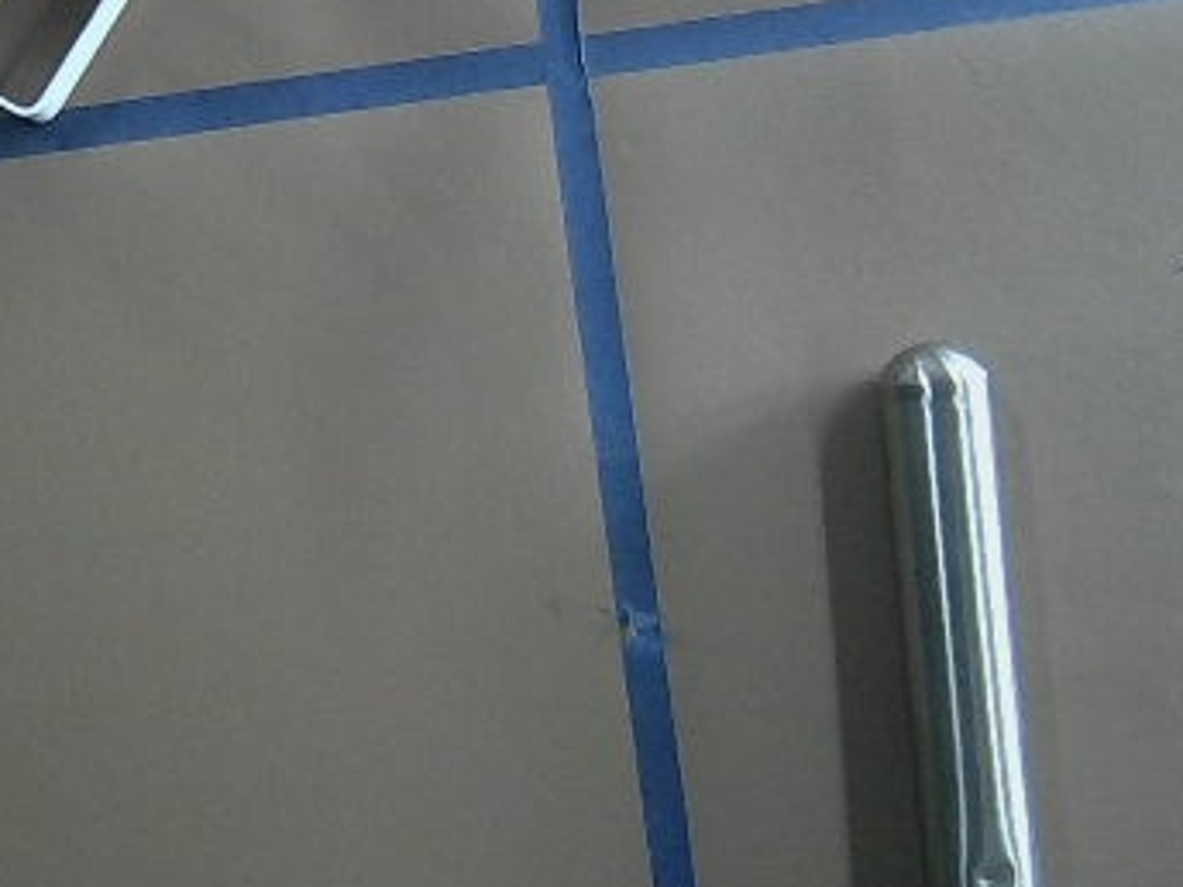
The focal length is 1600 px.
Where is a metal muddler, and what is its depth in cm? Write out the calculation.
Pixel: (981, 868)
Endpoints: (919, 771), (1022, 763)
Apparent size = sqrt((1022 - 919)**2 + (771 - 763)**2) = 103 px
Physical size ~ 2.2 cm
Distance = focal length * physical size / apparent size = 1600 * 2.2 / 103 = 34.2 cm
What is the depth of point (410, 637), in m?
0.38
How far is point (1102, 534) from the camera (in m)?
0.37
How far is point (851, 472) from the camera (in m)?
0.37
